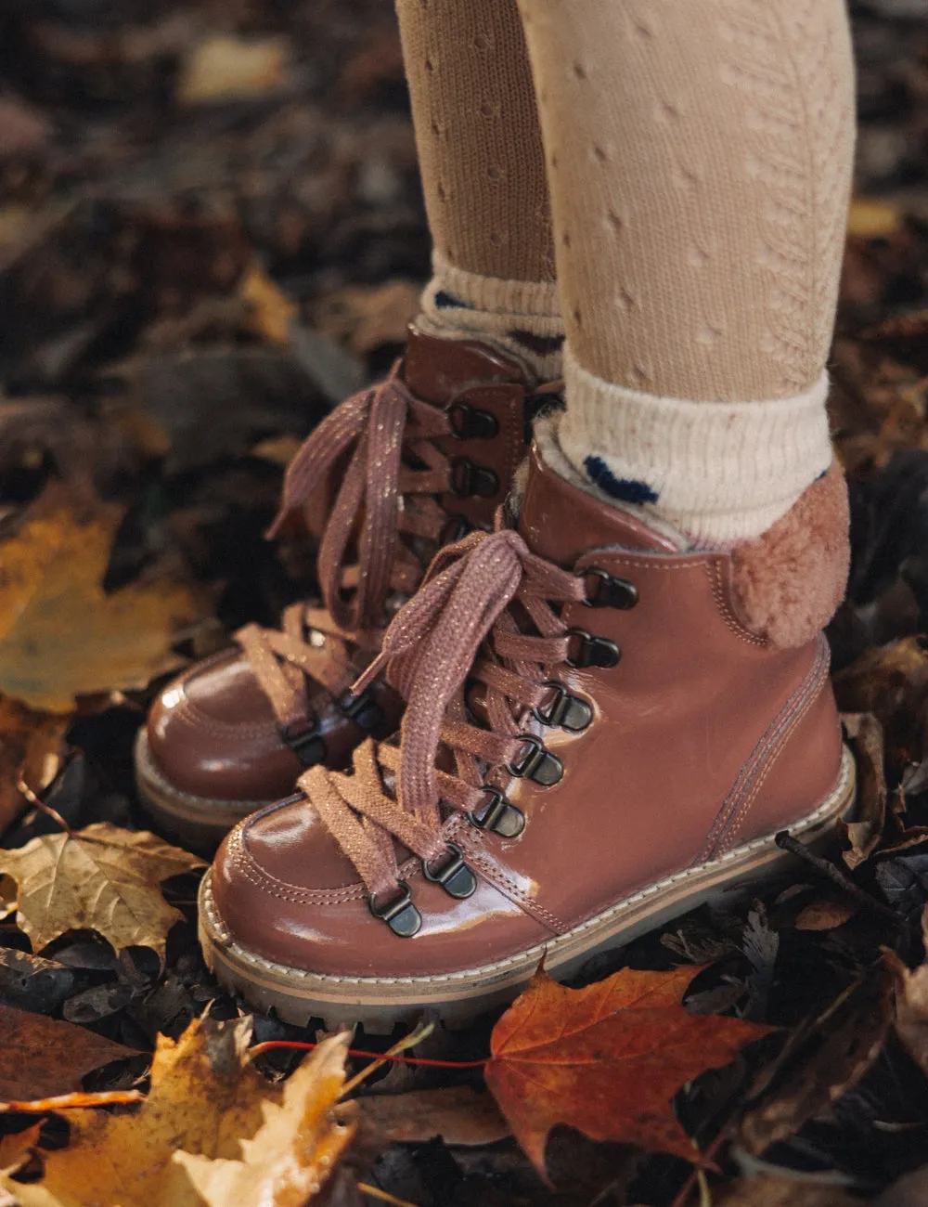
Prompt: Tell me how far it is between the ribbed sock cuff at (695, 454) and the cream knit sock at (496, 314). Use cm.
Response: 11.4 cm

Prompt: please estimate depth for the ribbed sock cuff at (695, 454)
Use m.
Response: 0.435 m

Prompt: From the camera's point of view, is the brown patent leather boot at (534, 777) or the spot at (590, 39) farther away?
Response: The brown patent leather boot at (534, 777)

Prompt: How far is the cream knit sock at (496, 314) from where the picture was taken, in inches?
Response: 20.7 in

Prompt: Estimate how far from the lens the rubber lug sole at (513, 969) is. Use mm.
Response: 479 mm

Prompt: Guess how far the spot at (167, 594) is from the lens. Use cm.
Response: 64.8 cm

